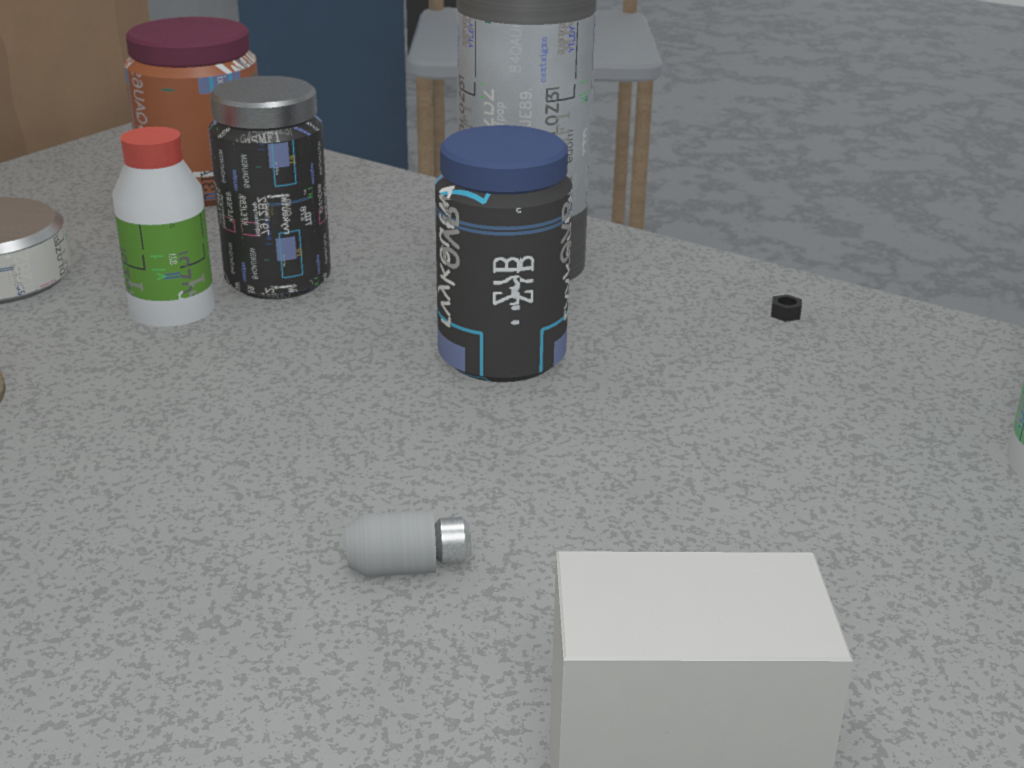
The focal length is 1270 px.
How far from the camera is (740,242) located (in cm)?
267.7

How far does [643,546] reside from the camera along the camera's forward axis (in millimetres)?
516

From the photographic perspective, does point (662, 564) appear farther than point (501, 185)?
No

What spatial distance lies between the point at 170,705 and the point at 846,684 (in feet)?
0.74

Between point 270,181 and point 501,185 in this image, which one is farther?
point 270,181

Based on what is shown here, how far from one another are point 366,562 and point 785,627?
18.5 cm

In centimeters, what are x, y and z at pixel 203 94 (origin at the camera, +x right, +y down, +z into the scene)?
(-19.3, -18.2, 79.9)

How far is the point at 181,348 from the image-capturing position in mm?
663

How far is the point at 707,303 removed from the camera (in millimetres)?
719

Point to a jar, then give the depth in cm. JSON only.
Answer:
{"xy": [270, 186], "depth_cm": 67.8}

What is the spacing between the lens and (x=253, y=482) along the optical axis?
0.55 meters

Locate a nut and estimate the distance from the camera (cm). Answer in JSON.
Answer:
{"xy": [786, 308], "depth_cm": 69.5}

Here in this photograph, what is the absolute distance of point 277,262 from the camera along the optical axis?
27.54 inches

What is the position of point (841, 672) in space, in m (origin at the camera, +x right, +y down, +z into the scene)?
(0.089, 0.078, 0.343)

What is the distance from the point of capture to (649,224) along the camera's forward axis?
276.0cm

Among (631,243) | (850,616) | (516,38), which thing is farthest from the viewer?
(631,243)

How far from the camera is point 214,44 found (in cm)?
79.3

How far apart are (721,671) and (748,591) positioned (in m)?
0.03

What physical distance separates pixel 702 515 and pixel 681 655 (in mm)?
199
